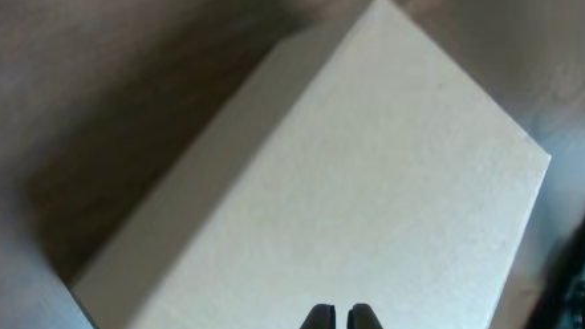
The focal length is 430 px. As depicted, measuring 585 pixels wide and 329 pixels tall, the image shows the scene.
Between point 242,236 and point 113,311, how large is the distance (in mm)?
53

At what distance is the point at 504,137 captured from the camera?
0.228 meters

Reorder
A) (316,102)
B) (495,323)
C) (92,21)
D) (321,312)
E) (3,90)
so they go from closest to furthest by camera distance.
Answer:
(321,312) < (316,102) < (3,90) < (92,21) < (495,323)

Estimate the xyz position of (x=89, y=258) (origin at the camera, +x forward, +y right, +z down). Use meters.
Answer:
(0.230, -0.103, 0.048)

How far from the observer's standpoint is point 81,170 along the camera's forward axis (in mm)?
230

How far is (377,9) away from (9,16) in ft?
0.566

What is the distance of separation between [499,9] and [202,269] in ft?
1.496

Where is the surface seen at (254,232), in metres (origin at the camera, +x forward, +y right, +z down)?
(0.165, -0.014, 0.026)

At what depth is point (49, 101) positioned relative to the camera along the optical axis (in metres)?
0.223

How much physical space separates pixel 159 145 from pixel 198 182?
6.4 centimetres

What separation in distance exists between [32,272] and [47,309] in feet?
0.064

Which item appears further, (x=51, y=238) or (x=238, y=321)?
(x=51, y=238)

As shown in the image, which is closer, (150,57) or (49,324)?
(49,324)

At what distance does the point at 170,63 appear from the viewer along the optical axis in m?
0.256

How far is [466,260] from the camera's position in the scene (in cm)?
20.6

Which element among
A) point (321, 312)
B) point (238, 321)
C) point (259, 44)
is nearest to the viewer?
point (321, 312)

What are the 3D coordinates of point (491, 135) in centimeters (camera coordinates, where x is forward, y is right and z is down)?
(22.5, 10.9, -1.6)

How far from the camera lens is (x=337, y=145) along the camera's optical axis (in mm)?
188

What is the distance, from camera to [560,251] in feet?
1.762

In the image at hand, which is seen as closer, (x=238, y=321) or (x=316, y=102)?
(x=238, y=321)

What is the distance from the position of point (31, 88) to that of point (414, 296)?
0.206m

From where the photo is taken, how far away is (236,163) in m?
0.179

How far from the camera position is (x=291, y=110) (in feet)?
0.595
